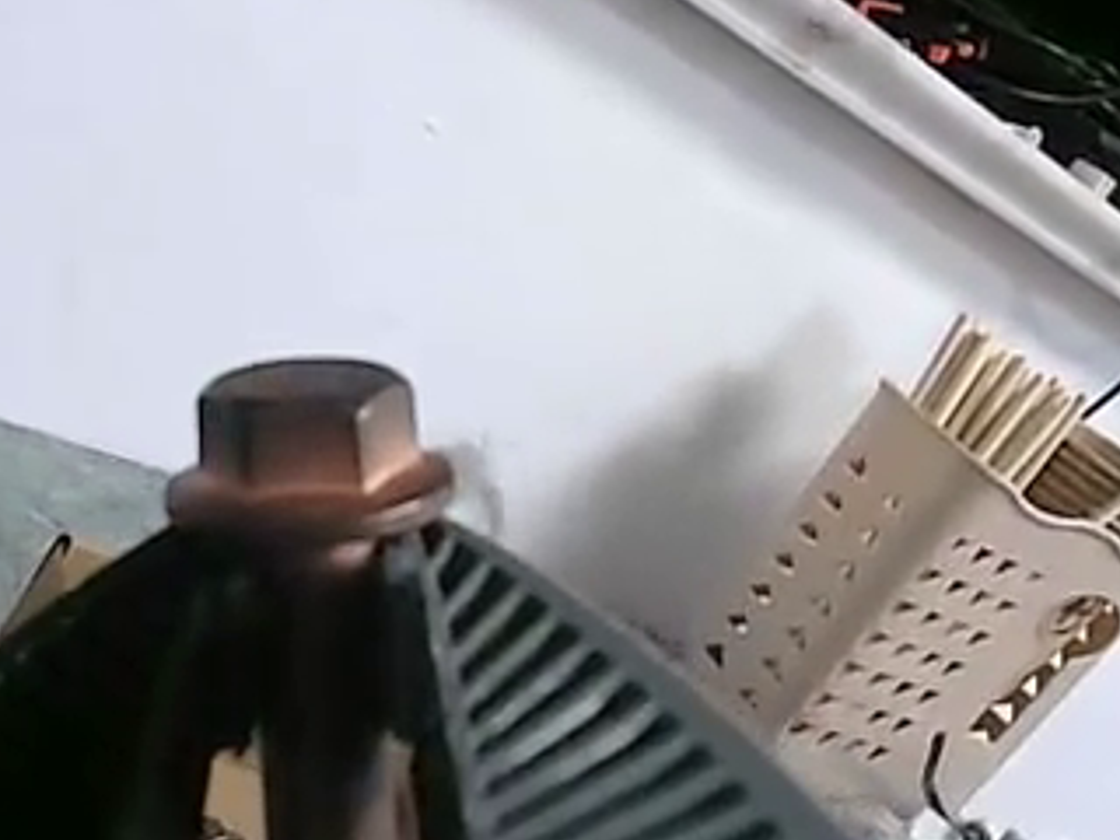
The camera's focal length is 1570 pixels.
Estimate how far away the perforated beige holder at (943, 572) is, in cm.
58.5
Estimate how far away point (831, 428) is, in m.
0.695
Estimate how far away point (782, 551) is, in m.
0.603
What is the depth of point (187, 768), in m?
0.102
